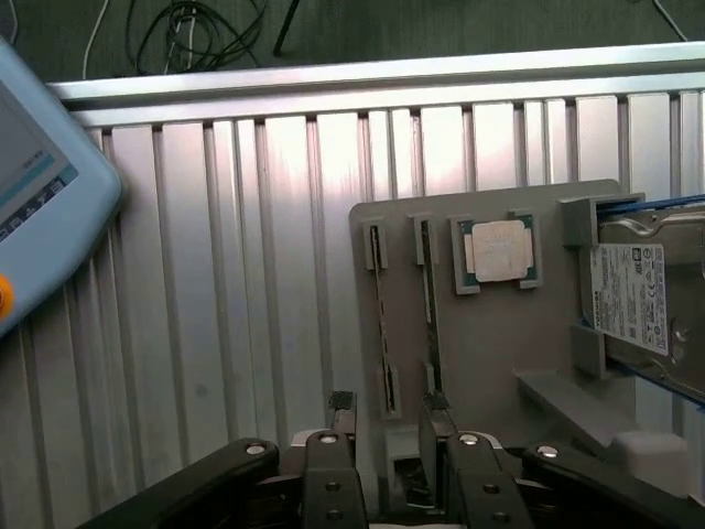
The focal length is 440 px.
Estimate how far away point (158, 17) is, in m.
1.121
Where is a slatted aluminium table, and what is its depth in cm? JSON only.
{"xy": [221, 277], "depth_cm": 34.0}
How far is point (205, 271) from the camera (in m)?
0.339
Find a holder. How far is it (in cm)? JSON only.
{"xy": [484, 365], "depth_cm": 33.3}
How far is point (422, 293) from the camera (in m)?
0.330
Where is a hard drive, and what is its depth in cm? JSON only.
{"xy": [638, 299], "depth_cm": 25.5}
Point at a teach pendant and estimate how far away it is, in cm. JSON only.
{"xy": [45, 187], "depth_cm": 30.2}
